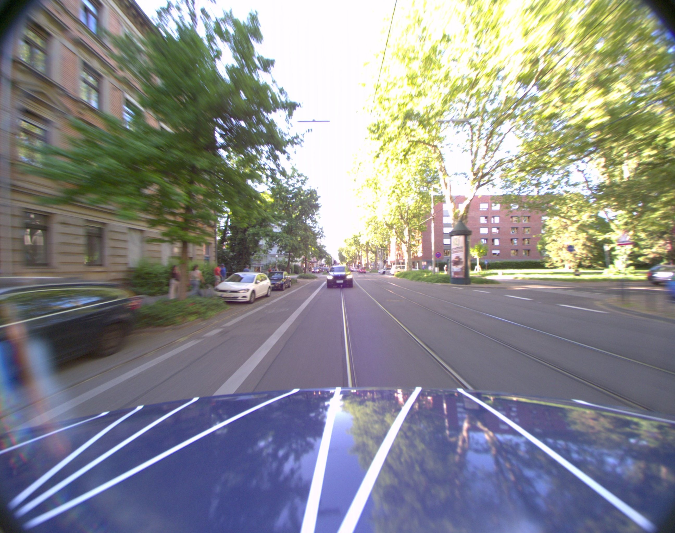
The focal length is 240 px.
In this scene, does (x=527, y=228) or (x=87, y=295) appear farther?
(x=527, y=228)

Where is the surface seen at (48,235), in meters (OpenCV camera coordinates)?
(-11.06, -1.28, 9.01)

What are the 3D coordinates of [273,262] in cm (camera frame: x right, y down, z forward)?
(-1394, -129, 5016)

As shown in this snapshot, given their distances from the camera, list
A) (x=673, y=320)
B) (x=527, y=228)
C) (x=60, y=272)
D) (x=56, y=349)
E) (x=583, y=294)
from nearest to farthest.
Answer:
(x=56, y=349)
(x=673, y=320)
(x=60, y=272)
(x=583, y=294)
(x=527, y=228)

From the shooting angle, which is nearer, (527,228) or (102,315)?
(102,315)

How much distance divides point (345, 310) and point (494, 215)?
70181 mm

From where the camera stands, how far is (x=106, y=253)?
436 inches

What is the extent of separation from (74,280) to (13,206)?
3.11 meters

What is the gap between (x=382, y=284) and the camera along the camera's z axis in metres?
22.1

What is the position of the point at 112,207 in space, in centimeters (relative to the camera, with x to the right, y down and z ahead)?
(-489, -133, 511)

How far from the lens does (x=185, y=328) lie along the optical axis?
6.85 metres

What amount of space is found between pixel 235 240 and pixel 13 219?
16827mm

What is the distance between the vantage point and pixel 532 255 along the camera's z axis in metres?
63.8

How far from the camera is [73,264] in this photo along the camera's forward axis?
31.5 feet

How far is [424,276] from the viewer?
25003 mm

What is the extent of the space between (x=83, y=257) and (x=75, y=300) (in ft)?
28.6

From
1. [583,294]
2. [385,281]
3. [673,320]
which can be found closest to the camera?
[673,320]

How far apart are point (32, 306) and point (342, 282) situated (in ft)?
47.9

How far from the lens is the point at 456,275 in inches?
758

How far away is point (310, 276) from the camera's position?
1362 inches

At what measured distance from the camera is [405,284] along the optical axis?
22.5 meters

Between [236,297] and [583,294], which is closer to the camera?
[236,297]

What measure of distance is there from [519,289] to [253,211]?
17744 millimetres
